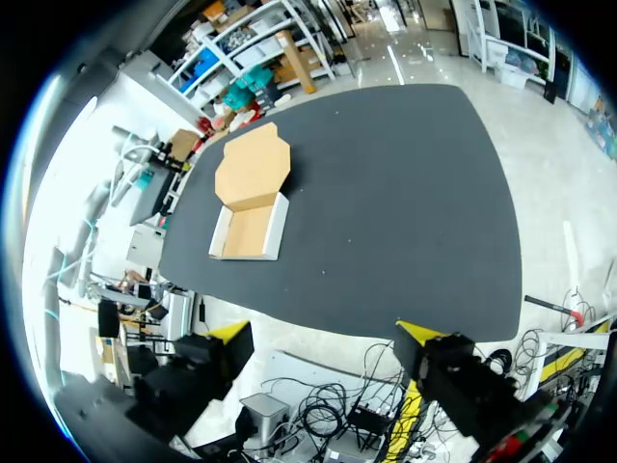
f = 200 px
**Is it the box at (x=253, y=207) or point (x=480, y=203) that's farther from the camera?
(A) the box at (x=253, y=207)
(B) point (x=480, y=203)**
A

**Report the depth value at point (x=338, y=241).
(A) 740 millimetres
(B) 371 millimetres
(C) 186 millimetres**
B

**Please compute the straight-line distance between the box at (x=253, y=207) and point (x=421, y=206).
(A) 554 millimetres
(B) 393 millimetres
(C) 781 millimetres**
B

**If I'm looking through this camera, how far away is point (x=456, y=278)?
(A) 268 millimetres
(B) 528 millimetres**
A

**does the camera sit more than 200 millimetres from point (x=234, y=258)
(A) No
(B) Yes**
B

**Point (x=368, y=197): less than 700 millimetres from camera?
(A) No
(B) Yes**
B

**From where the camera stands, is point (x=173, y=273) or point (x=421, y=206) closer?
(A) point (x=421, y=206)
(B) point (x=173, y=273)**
A

